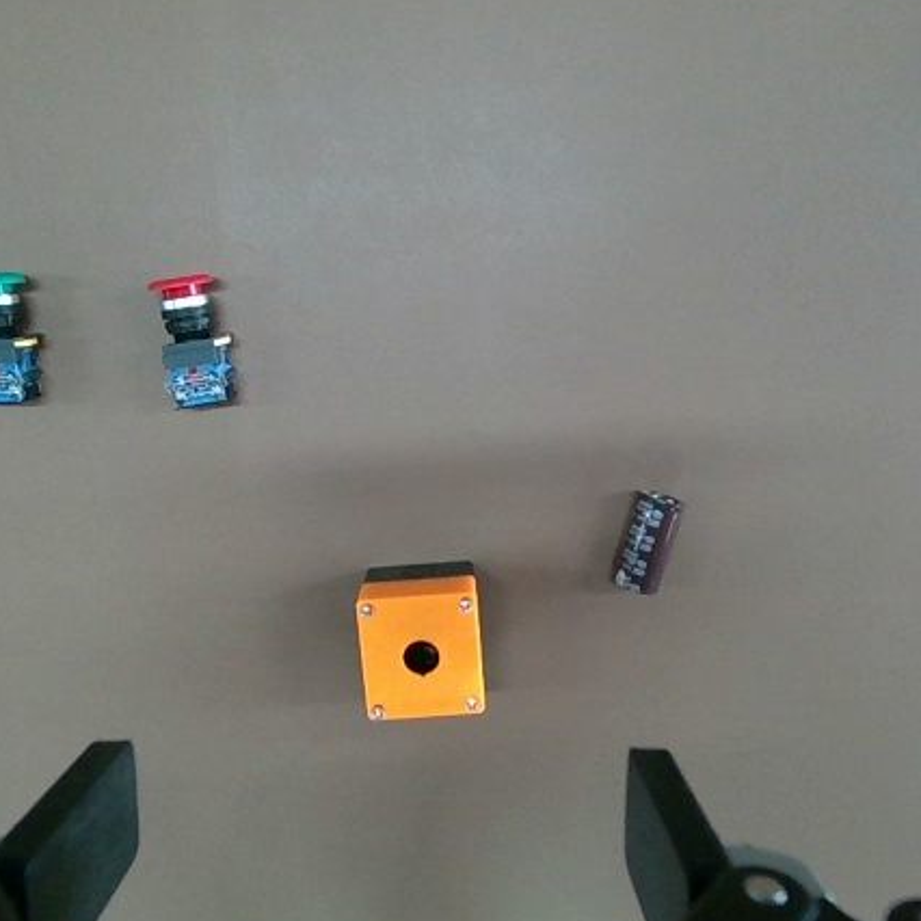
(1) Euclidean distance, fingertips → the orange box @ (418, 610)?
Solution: 336 millimeters
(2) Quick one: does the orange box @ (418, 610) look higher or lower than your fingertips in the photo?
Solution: higher
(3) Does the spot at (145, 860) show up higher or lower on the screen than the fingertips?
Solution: lower
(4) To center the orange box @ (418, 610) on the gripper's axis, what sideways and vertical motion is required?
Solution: left: 2 millimeters; down: 66 millimeters
